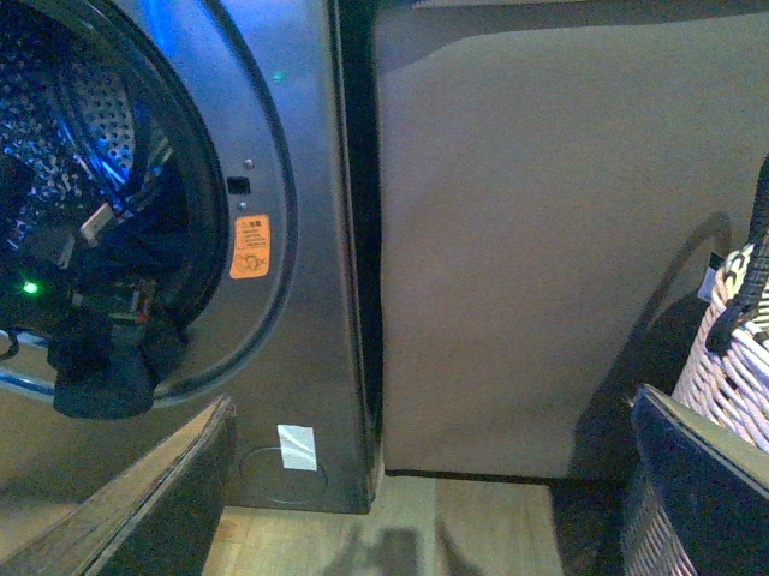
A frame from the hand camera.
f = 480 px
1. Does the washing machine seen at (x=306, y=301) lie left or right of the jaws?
left
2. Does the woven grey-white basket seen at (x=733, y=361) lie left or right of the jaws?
right
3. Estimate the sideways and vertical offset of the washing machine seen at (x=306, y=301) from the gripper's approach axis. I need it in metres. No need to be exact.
left: 0.08 m and down: 0.17 m
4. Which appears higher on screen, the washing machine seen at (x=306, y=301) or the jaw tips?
the washing machine seen at (x=306, y=301)
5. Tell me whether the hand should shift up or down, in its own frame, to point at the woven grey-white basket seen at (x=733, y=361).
down
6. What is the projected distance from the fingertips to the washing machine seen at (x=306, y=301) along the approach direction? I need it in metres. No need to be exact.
0.32 m
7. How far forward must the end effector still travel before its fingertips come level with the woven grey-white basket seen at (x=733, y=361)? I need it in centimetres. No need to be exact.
16 cm
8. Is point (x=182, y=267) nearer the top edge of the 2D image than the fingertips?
yes
